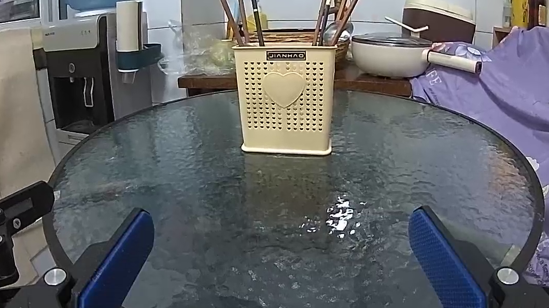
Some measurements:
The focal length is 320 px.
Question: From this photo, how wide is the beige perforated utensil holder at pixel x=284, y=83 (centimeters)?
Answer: roughly 13.2 cm

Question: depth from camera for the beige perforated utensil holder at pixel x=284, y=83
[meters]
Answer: About 0.433 m from the camera.

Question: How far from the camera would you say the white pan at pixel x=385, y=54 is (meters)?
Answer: Around 0.939 m.

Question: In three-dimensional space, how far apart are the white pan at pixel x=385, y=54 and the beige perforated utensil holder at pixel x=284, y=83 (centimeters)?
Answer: Approximately 61.6 cm.

